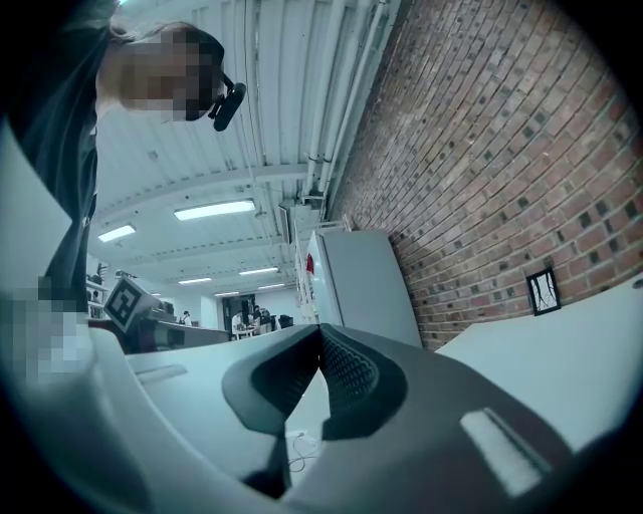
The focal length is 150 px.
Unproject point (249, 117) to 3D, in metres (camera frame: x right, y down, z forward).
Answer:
(-0.749, -1.406, 1.208)

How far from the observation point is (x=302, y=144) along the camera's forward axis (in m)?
1.689

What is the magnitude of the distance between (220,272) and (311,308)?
4206 mm

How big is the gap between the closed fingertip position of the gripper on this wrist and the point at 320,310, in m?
1.040

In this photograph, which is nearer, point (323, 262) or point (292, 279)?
point (323, 262)

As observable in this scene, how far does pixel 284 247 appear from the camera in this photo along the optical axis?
3785 millimetres

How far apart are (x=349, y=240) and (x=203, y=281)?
511.0 centimetres

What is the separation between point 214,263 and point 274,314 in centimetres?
246.6

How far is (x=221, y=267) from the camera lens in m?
4.098

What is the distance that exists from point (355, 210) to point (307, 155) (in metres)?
1.021

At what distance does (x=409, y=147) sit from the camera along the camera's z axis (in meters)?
0.776

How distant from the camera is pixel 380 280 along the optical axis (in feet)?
3.065

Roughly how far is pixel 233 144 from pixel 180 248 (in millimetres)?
3192

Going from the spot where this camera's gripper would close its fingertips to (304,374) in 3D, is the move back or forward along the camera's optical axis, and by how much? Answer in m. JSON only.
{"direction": "back", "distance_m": 0.021}

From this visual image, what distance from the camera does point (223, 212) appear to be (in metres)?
1.885

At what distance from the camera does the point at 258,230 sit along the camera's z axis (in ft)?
10.503

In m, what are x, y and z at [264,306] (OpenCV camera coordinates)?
(-1.839, 1.828, 4.659)

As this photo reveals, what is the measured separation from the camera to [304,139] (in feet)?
5.337

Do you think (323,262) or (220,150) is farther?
(220,150)

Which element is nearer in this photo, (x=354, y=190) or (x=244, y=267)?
(x=354, y=190)

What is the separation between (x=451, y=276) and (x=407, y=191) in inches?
23.44

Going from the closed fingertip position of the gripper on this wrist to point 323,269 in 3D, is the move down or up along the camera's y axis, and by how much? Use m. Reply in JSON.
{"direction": "down", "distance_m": 0.057}

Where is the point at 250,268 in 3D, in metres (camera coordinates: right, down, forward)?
(-2.048, 0.510, 4.194)

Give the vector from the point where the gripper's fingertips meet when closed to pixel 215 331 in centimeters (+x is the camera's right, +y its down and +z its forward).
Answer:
(-13.7, 5.8, 6.3)

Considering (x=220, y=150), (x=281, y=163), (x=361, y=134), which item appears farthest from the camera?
(x=281, y=163)

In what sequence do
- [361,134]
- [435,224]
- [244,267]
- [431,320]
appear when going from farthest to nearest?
[244,267] → [361,134] → [431,320] → [435,224]

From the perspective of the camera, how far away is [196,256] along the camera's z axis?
3230 mm
